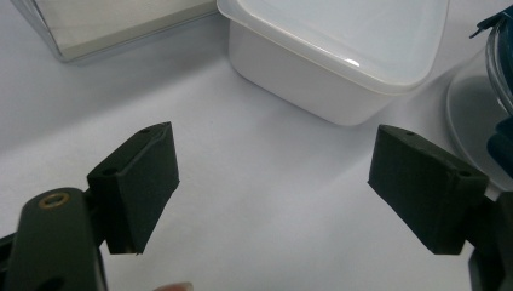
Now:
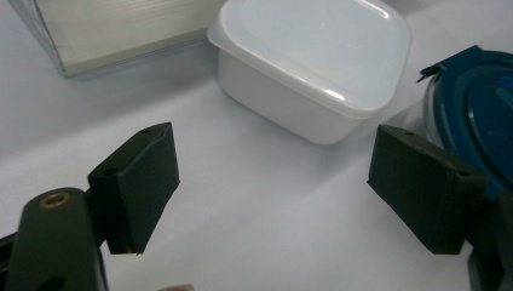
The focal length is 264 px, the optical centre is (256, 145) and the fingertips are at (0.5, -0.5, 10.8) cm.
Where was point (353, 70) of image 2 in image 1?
[383, 39]
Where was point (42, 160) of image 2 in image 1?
[44, 154]
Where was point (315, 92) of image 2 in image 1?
[340, 66]
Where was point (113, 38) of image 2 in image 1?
[111, 16]
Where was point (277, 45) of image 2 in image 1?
[297, 13]
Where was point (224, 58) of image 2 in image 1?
[236, 33]
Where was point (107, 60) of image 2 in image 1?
[106, 41]
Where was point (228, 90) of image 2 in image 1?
[240, 69]
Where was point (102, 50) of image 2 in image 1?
[101, 30]
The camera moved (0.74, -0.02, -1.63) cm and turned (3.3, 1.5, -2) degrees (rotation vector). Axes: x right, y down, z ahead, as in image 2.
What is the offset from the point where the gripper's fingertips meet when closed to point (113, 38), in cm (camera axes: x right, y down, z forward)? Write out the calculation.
In image 1: (111, 16)
Lens distortion: small
Corrected for the turn = (111, 16) rotated by (-3.3, -1.5, 2) degrees = (110, 28)
Disparity in y = 28 - 38 = -10 px
Pixels from centre = 28 - 145 = -117 px
Depth = (focal length * move down - pixels from centre * move ahead) / disparity = (264 * (-0.02) - (-117) * (-1.63)) / (-10) = (-5.28 - 190.71) / (-10) = -195.99 / (-10) = 19.6 cm
Right of the camera: about -10.8 cm
Down from the camera: about -8.1 cm
Offset = (right, down, depth) - fingertips = (-10.8, -8.1, 19.6) - (0.5, -0.5, 10.8) = (-11.3, -7.6, 8.8) cm
Between the fingers? no
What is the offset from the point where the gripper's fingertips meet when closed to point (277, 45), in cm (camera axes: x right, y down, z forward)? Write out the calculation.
In image 1: (297, 13)
Lens distortion: small
Corrected for the turn = (297, 13) rotated by (-3.3, -1.5, 2) degrees = (293, 33)
Disparity in x = 293 - 277 = 16 px
Pixels from centre = 293 - 256 = 37 px
Depth = (focal length * move right - pixels from centre * move ahead) / disparity = (264 * 0.74 - 37 * (-1.63)) / 16 = (195.36 - (-60.31)) / 16 = 255.67 / 16 = 16.0 cm
Right of the camera = (x - centre x) * depth / focal length = (277 - 256) * 16.0 / 264 = 1.3 cm
Down from the camera = (y - centre y) * depth / focal length = (45 - 145) * 16.0 / 264 = -6.1 cm
Offset = (right, down, depth) - fingertips = (1.3, -6.1, 16.0) - (0.5, -0.5, 10.8) = (0.8, -5.6, 5.2) cm
Between the fingers? no
